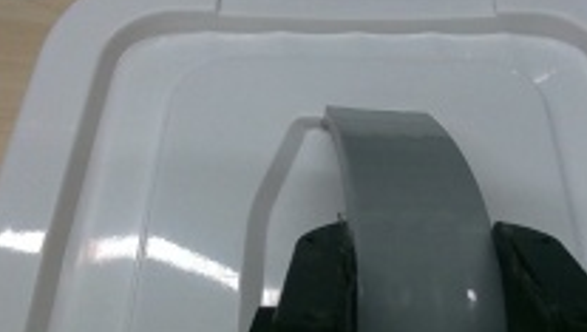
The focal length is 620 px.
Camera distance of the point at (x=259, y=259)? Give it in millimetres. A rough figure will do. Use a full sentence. The point at (x=259, y=259) sits 169 mm from the camera.
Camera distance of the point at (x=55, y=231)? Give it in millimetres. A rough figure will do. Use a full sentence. The point at (x=55, y=231) sits 174 mm from the camera.
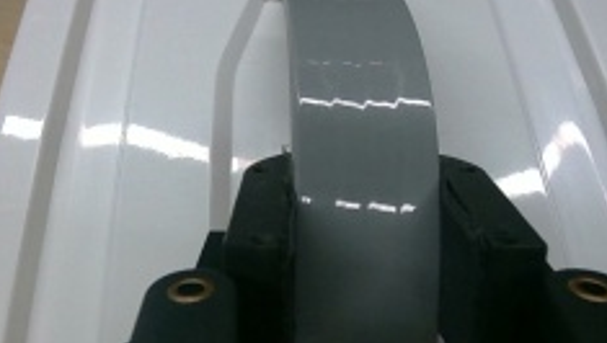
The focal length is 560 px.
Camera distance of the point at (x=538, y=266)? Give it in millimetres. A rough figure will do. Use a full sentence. The point at (x=538, y=266) sits 67 mm from the camera.
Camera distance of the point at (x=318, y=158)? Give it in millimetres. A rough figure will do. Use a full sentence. The point at (x=318, y=158) sits 82 mm from the camera.
